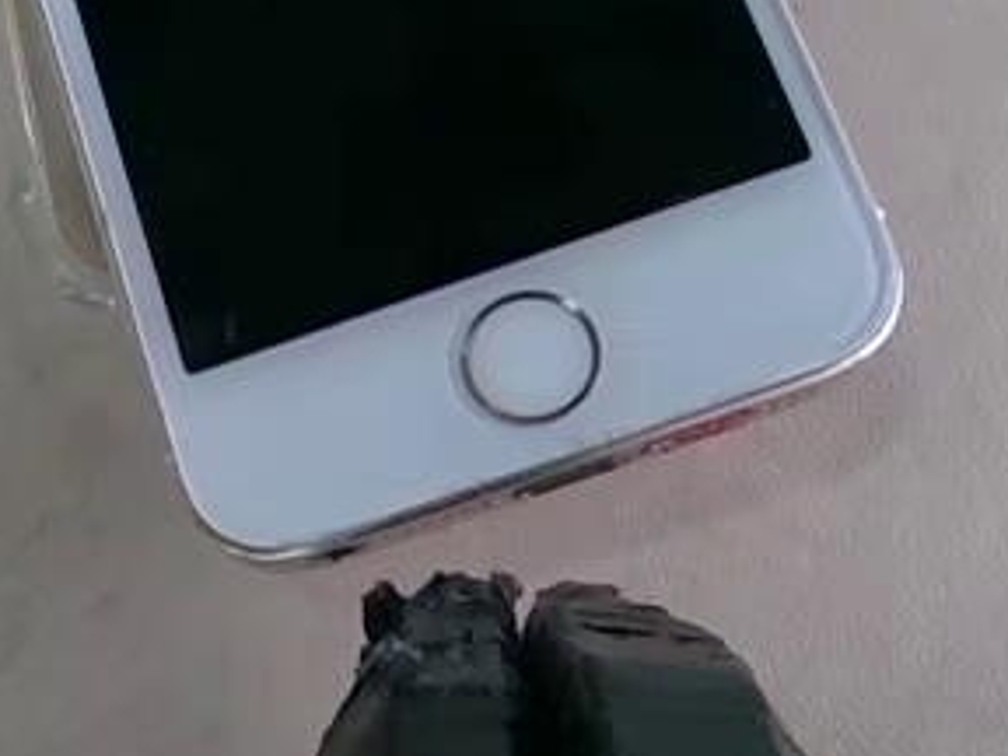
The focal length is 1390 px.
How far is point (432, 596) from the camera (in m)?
0.096
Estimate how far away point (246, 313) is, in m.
0.113
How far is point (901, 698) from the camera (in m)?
0.115
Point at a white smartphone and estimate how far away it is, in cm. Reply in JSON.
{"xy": [470, 169], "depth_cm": 11.2}
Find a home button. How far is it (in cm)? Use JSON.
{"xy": [533, 344], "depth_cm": 11.0}
